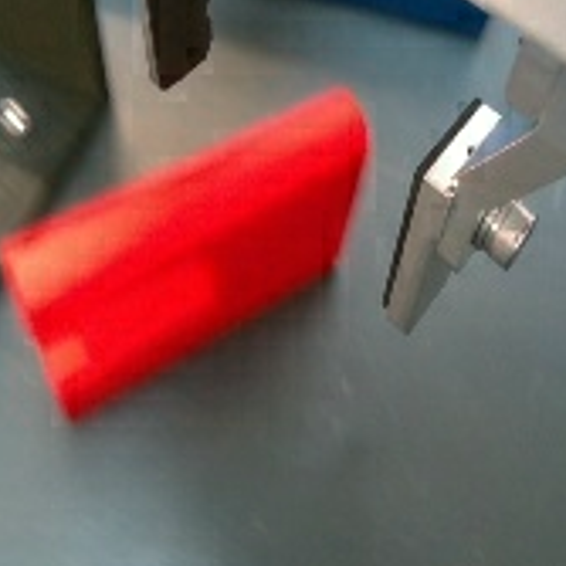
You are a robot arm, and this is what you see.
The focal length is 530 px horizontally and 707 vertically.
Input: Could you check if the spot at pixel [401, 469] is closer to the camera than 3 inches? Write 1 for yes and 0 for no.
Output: 0
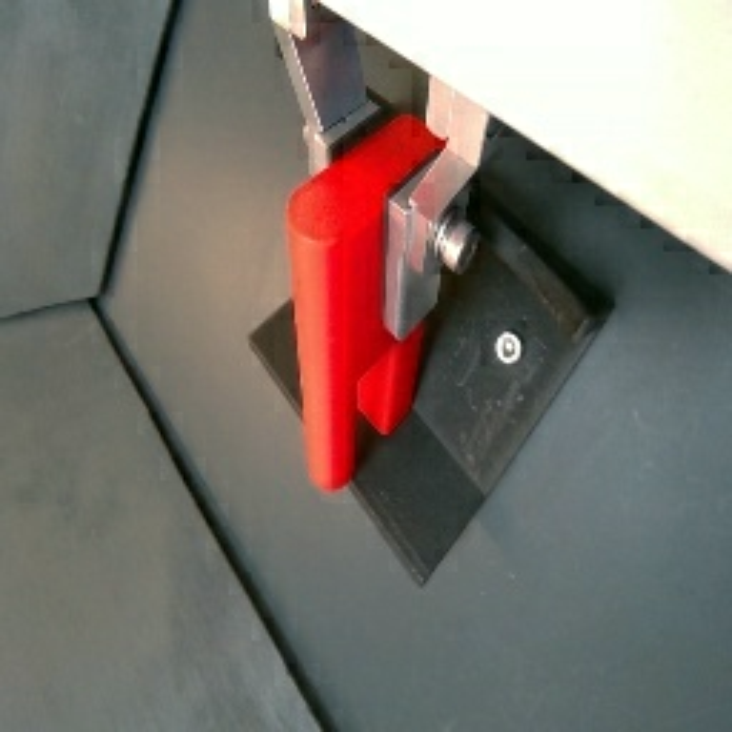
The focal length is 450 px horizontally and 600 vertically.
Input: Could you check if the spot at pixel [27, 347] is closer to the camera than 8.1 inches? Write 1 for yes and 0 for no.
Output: 0
